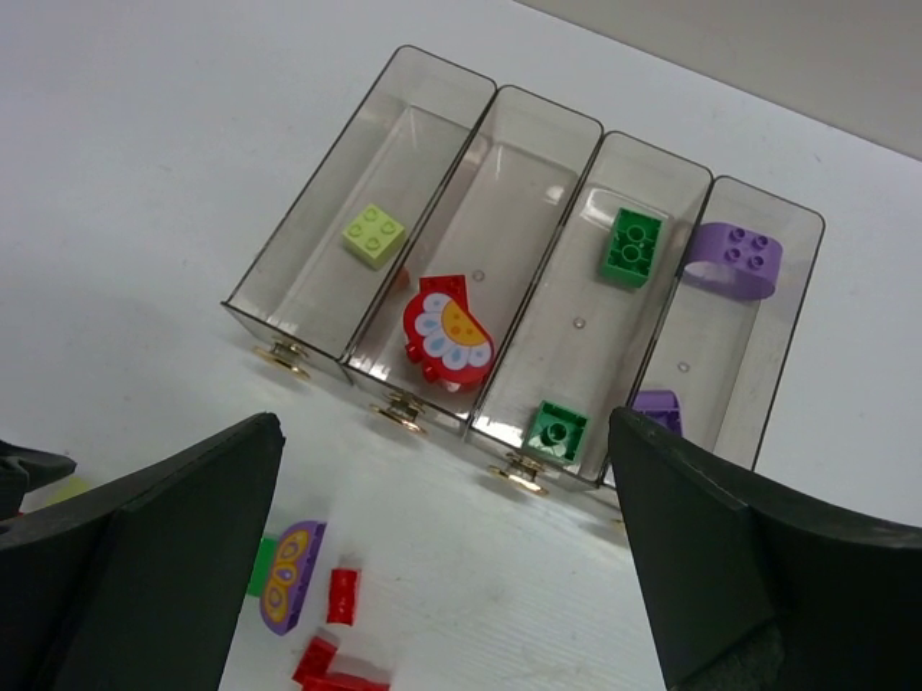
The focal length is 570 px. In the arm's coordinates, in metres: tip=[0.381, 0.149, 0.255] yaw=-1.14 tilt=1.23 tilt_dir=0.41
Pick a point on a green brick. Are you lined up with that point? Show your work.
Green brick: pixel (372, 236)
Going straight down, the gripper lands at: (441, 504)
Error right in the image ≈ -0.049 m
Error up in the image ≈ 0.176 m
Image right, in the arm's axes = (cos(yaw), sin(yaw)) = (cos(-1.14), sin(-1.14)) = (0.418, -0.909)
Image up, in the arm's axes = (-sin(yaw), cos(yaw)) = (0.909, 0.418)
Move = error right × image right + error up × image up = -0.049 × (0.418, -0.909) + 0.176 × (0.909, 0.418) = (0.140, 0.118) m
Target = tip + move = (0.381, 0.149) + (0.140, 0.118) = (0.521, 0.267) m
Length of the move = √(0.140² + 0.118²) = 0.183 m
Lined up (within 0.02 m)? 0.183 ≥ 0.02, so no
